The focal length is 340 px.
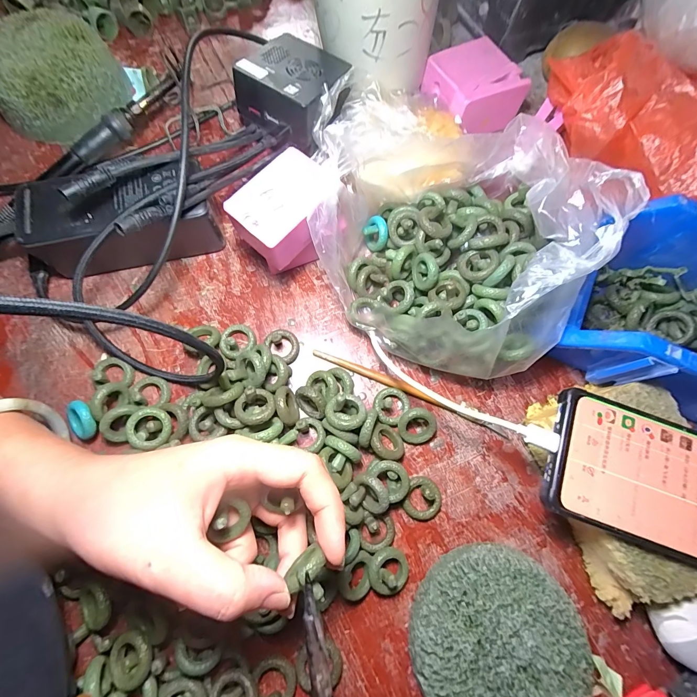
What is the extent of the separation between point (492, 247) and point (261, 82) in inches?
8.83

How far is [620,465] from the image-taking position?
0.204 meters

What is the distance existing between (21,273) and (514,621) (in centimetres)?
43.4

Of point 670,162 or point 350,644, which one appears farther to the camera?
point 670,162

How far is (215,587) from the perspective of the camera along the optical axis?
14.2 centimetres

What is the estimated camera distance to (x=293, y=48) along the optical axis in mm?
293

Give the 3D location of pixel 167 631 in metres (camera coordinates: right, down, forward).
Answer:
(-0.105, 0.164, 0.200)

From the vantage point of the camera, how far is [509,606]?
0.680 ft

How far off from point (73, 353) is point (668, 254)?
461mm

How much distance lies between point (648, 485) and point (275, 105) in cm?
37.7

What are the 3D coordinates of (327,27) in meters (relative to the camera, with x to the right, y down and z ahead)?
(-0.017, -0.269, 0.289)

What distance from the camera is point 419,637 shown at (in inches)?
8.15

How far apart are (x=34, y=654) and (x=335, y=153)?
30.1cm

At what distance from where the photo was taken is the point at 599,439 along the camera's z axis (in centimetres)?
20.6

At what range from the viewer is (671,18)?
259 millimetres

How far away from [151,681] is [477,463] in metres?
0.240

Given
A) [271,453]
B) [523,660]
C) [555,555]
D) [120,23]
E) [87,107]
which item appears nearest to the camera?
[271,453]

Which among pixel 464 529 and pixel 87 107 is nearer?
pixel 464 529

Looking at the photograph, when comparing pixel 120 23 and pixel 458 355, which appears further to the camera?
pixel 120 23

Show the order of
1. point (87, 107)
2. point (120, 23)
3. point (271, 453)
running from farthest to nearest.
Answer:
point (120, 23) → point (87, 107) → point (271, 453)

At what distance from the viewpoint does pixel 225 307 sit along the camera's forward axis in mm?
279

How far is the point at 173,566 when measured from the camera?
140 mm

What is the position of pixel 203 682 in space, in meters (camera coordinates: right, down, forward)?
(-0.085, 0.196, 0.202)
